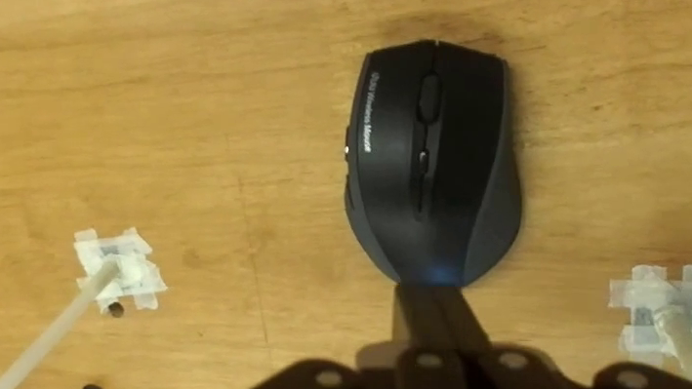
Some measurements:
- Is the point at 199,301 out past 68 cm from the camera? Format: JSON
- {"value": false}
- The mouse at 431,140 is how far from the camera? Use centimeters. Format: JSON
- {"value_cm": 26.8}
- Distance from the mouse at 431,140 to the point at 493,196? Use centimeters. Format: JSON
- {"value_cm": 3.3}
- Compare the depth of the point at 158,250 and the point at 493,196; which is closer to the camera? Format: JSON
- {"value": "point at 493,196"}
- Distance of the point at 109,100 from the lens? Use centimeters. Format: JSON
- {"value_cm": 32.8}
